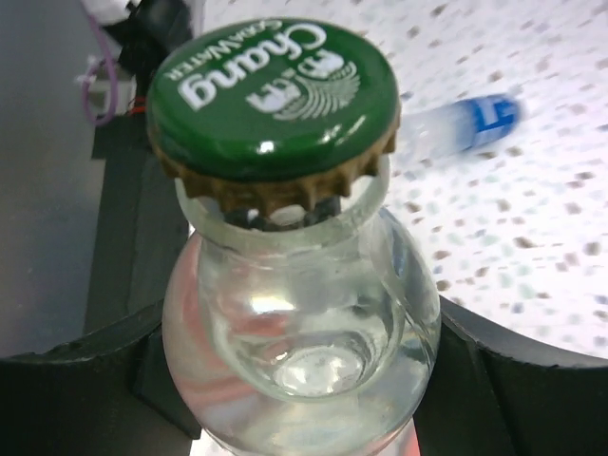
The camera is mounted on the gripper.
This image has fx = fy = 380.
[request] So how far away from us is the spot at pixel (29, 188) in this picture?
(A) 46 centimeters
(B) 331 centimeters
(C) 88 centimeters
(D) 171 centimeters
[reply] (A)
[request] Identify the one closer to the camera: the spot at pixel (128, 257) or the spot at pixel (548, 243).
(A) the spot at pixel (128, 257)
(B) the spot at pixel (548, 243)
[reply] (A)
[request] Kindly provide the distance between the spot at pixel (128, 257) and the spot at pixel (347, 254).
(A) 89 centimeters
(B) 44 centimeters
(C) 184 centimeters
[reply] (B)
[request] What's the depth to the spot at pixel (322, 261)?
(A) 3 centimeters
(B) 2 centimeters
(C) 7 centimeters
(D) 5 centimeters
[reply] (C)
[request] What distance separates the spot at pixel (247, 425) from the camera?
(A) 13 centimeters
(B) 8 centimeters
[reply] (B)
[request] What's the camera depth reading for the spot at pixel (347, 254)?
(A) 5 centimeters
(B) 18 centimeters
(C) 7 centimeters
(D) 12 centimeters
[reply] (C)
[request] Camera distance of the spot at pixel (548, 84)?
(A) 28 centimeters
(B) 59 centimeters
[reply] (B)
